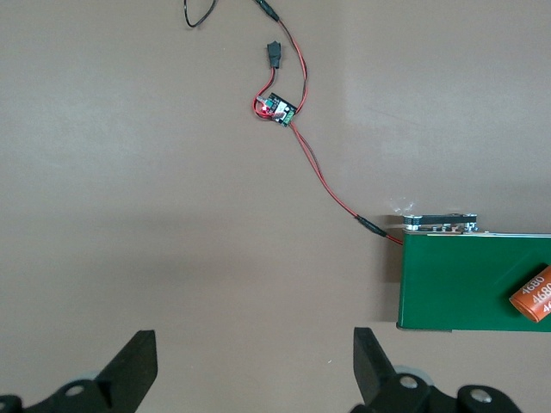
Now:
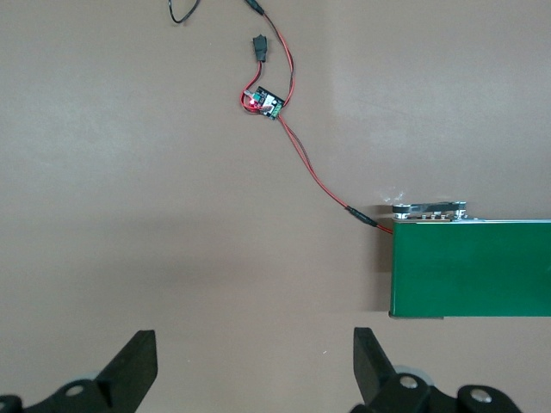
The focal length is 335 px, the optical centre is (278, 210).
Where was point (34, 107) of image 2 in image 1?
[44, 106]
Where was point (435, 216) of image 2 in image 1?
[445, 228]
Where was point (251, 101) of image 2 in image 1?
[264, 108]
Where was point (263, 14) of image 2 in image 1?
[278, 20]
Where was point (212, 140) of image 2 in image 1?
[222, 145]
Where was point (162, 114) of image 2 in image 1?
[173, 118]
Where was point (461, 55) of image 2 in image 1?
[475, 67]
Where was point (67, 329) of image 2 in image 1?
[69, 331]
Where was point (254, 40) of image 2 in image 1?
[268, 46]
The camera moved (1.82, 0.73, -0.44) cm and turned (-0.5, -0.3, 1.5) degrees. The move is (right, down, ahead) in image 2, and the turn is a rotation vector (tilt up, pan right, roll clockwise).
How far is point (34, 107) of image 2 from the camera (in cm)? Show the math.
In image 1: (44, 106)
Lens distortion: small
With the camera's turn undone = (44, 106) rotated by (0.5, 0.3, -1.5) degrees = (43, 109)
Shift in x = 43 - 34 = 9 px, too small to triangulate
Depth by eye ≈ 55.7 cm
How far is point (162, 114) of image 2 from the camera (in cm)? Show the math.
In image 1: (173, 118)
Lens distortion: small
With the camera's turn undone = (173, 118) rotated by (0.5, 0.3, -1.5) degrees = (172, 118)
Shift in x = 172 - 162 = 10 px
Pixels from centre = 172 - 278 = -106 px
Depth = (focal length * move right - pixels from centre * move ahead) / shift = (335 * 1.82 - (-106) * (-0.44)) / 10 = (609.7 - 46.64) / 10 = 563.06 / 10 = 56.3 cm
